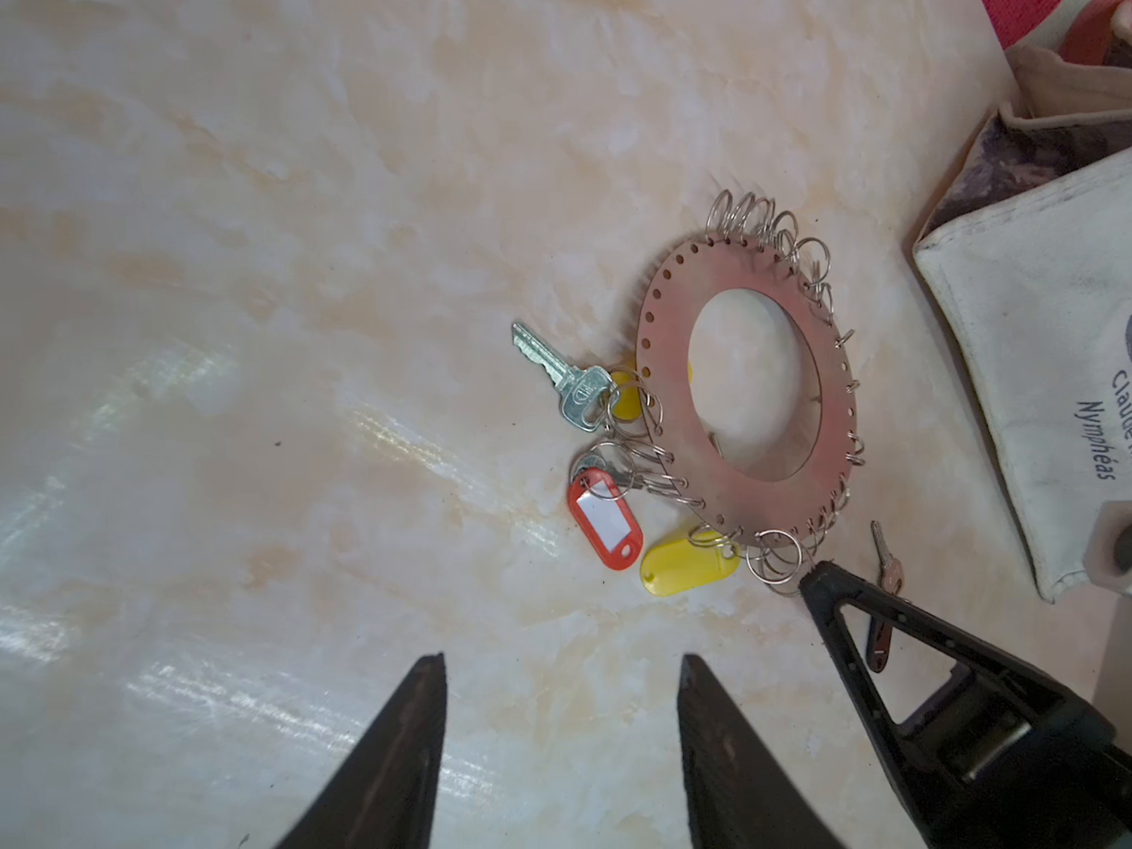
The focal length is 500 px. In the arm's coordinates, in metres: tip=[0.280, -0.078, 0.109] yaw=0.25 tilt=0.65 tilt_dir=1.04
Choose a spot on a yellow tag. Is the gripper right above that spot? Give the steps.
Yellow tag: pixel (678, 566)
Where the gripper would land: (423, 535)
Error right in the picture ~ 0.117 m
Error up in the picture ~ -0.030 m
Picture right, in the arm's axes = (cos(yaw), sin(yaw)) = (cos(0.25), sin(0.25)) = (0.969, 0.247)
Picture up, in the arm's axes = (-sin(yaw), cos(yaw)) = (-0.247, 0.969)
Move = error right * picture right + error up * picture up = 0.117 * (0.969, 0.247) + (-0.030) * (-0.247, 0.969) = (0.121, 0.000) m
Target = tip + move = (0.280, -0.078) + (0.121, 0.000) = (0.401, -0.078) m
Length of the move = sqrt(0.121**2 + 0.000**2) = 0.121 m
Lined up (within 0.02 m)? 0.121 >= 0.02, so no
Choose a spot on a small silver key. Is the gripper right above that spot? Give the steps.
Small silver key: pixel (583, 386)
Where the gripper would land: (423, 535)
Error right in the picture ~ 0.067 m
Error up in the picture ~ 0.050 m
Picture right, in the arm's axes = (cos(yaw), sin(yaw)) = (cos(0.25), sin(0.25)) = (0.969, 0.247)
Picture up, in the arm's axes = (-sin(yaw), cos(yaw)) = (-0.247, 0.969)
Move = error right * picture right + error up * picture up = 0.067 * (0.969, 0.247) + 0.050 * (-0.247, 0.969) = (0.053, 0.065) m
Target = tip + move = (0.280, -0.078) + (0.053, 0.065) = (0.333, -0.013) m
Length of the move = sqrt(0.053**2 + 0.065**2) = 0.084 m
Lined up (within 0.02 m)? 0.084 >= 0.02, so no
